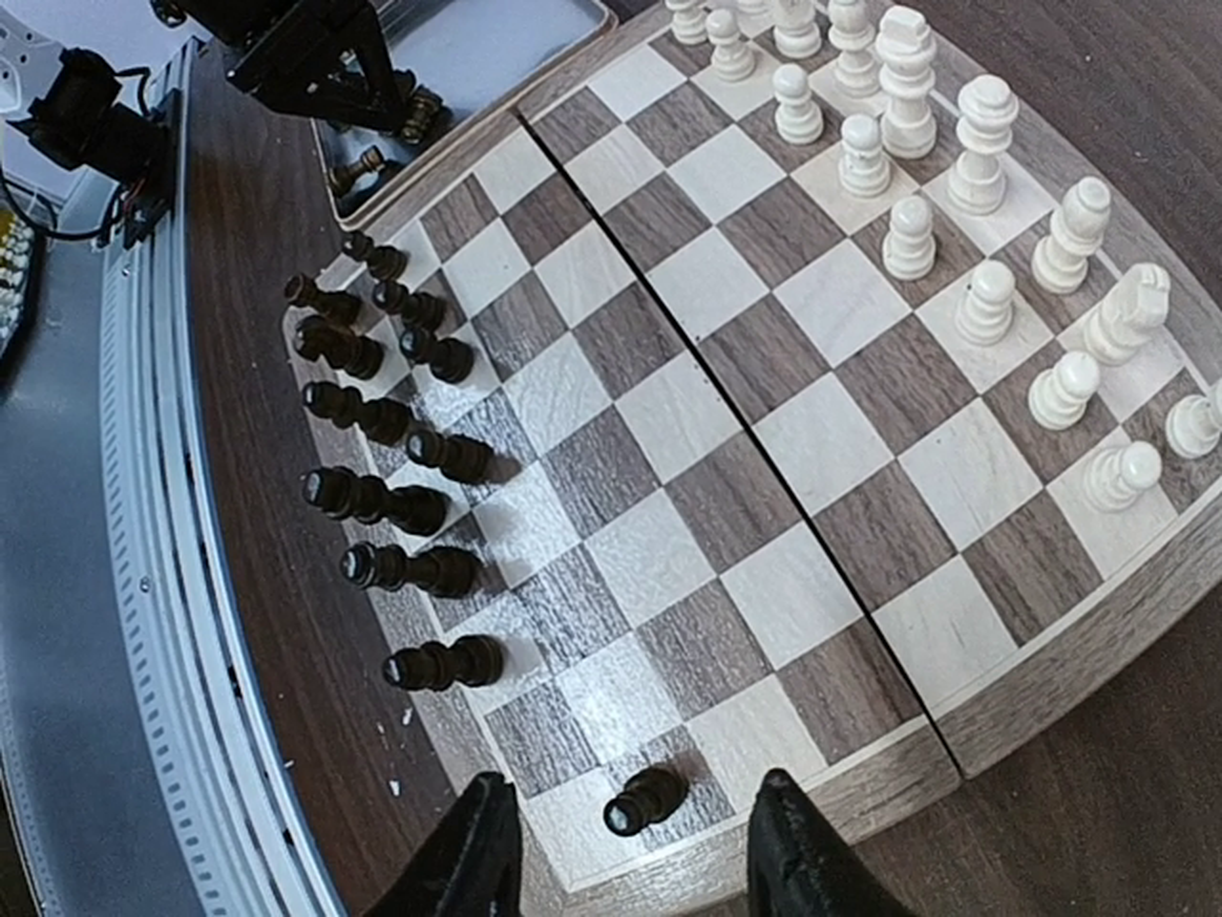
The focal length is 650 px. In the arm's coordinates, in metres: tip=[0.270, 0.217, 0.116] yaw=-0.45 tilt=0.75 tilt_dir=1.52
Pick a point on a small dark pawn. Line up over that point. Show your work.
Small dark pawn: at (652, 797)
Spot straight below the gripper: (733, 724)
Error right in the picture ≈ -0.019 m
Error up in the picture ≈ -0.018 m
Picture right, in the arm's axes = (cos(yaw), sin(yaw)) = (cos(-0.45), sin(-0.45)) = (0.900, -0.435)
Picture up, in the arm's axes = (-sin(yaw), cos(yaw)) = (0.435, 0.900)
Move = error right × picture right + error up × picture up = -0.019 × (0.900, -0.435) + (-0.018) × (0.435, 0.900) = (-0.025, -0.008) m
Goal = tip + move = (0.270, 0.217) + (-0.025, -0.008) = (0.245, 0.209) m
Distance to move = √((-0.025)² + (-0.008)²) = 0.026 m
Lined up before the move (within 0.02 m)? 0.026 ≥ 0.02, so no
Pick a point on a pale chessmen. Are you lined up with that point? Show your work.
Pale chessmen: at (1083, 214)
Spot straight below the gripper: (733, 724)
Error right in the picture ≈ 0.104 m
Error up in the picture ≈ 0.113 m
Picture right, in the arm's axes = (cos(yaw), sin(yaw)) = (cos(-0.45), sin(-0.45)) = (0.900, -0.435)
Picture up, in the arm's axes = (-sin(yaw), cos(yaw)) = (0.435, 0.900)
Move = error right × picture right + error up × picture up = 0.104 × (0.900, -0.435) + 0.113 × (0.435, 0.900) = (0.143, 0.056) m
Goal = tip + move = (0.270, 0.217) + (0.143, 0.056) = (0.413, 0.273) m
Distance to move = √(0.143² + 0.056²) = 0.154 m
Lined up (within 0.02 m)? 0.154 ≥ 0.02, so no
